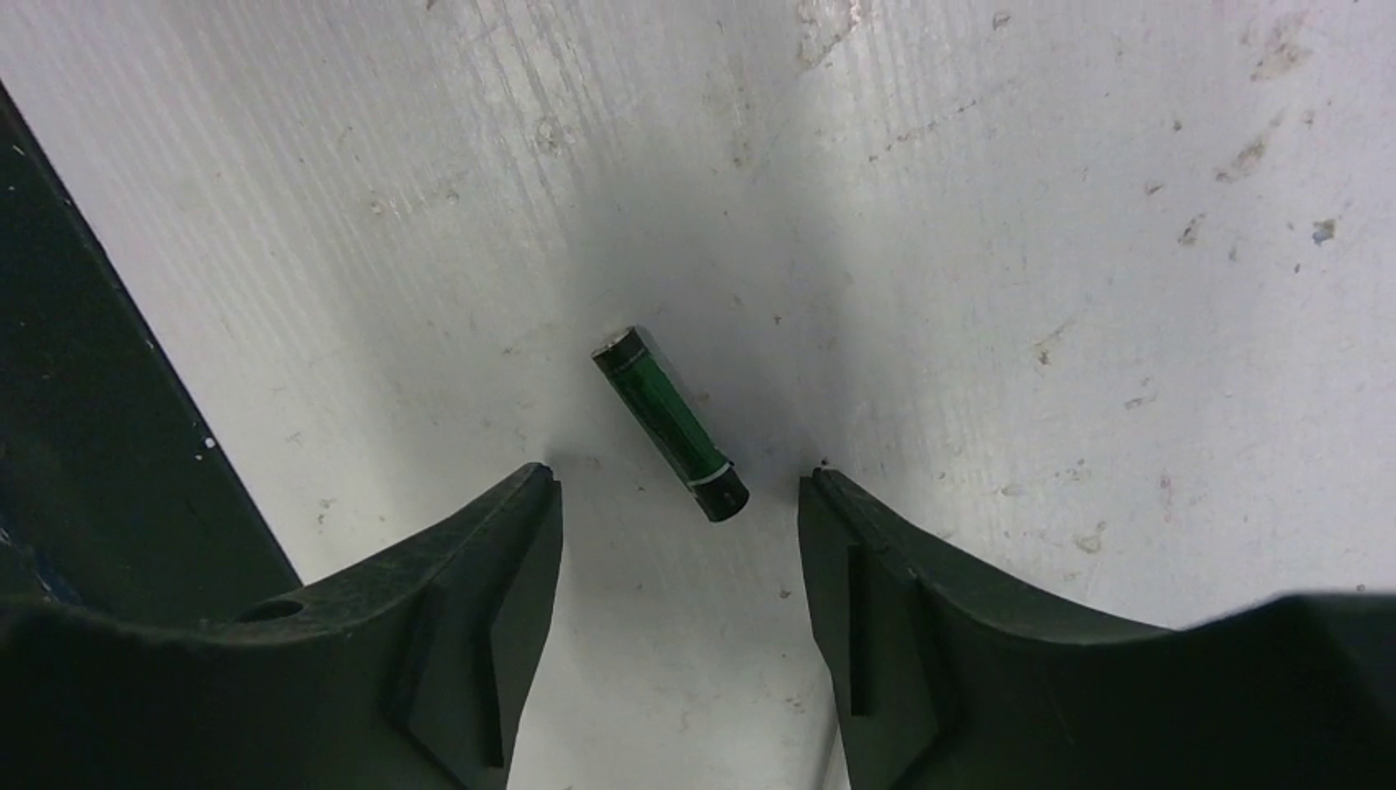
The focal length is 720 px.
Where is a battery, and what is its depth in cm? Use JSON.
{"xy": [623, 357], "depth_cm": 13.4}
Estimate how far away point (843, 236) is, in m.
0.130
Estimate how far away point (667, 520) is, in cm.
15.7
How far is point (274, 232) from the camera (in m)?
0.138
